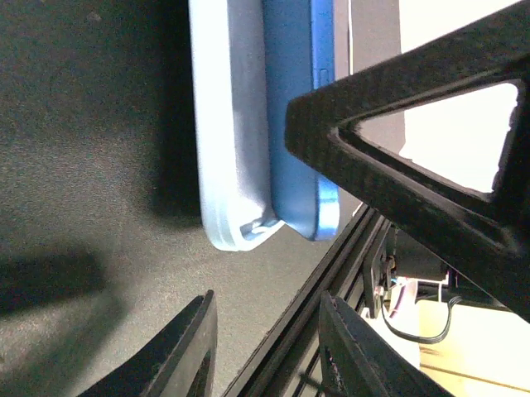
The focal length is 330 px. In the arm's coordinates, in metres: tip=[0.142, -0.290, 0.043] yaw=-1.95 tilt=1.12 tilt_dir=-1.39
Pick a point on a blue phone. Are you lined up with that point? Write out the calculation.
Blue phone: pixel (296, 25)
Going straight down, the gripper lands at: (176, 296)
Offset right in the picture ≈ 0.004 m
Offset up in the picture ≈ 0.087 m
Picture right, in the arm's axes = (cos(yaw), sin(yaw)) = (cos(-1.95), sin(-1.95)) = (-0.370, -0.929)
Picture up, in the arm's axes = (-sin(yaw), cos(yaw)) = (0.929, -0.370)
Move = offset right × picture right + offset up × picture up = 0.004 × (-0.370, -0.929) + 0.087 × (0.929, -0.370) = (0.079, -0.036) m
Goal = tip + move = (0.142, -0.290) + (0.079, -0.036) = (0.221, -0.326) m
Length of the move = √(0.079² + (-0.036)²) = 0.087 m
Lined up (within 0.02 m)? 0.087 ≥ 0.02, so no
